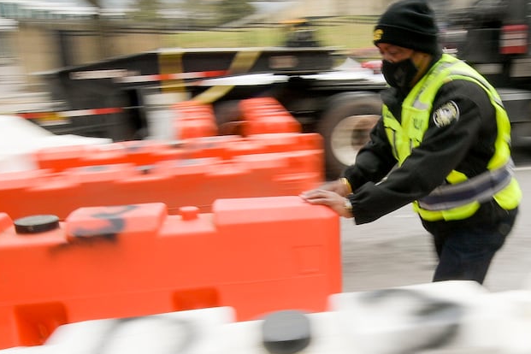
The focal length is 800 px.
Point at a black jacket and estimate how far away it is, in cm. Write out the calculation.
Position in the image: (425, 156)
Edges: (352, 202), (492, 103)
Size in the image = √((492 − 352)² + (202 − 103)²) = 171 px
True size ≈ 62.4 cm
Depth = focal length × true size ÷ size in the image = 800 × 62.4 ÷ 171 = 291.9 cm
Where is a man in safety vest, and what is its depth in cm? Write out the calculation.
Position in the image: (432, 150)
Edges: (401, 0), (463, 278)
Size in the image = √((463 − 401)² + (278 − 0)²) = 285 px
True size ≈ 108.8 cm
Depth = focal length × true size ÷ size in the image = 800 × 108.8 ÷ 285 = 305.4 cm
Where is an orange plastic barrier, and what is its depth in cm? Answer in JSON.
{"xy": [144, 184], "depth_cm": 420.6}
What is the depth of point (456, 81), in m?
2.94
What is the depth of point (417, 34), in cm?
297.9
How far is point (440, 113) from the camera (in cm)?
289.6
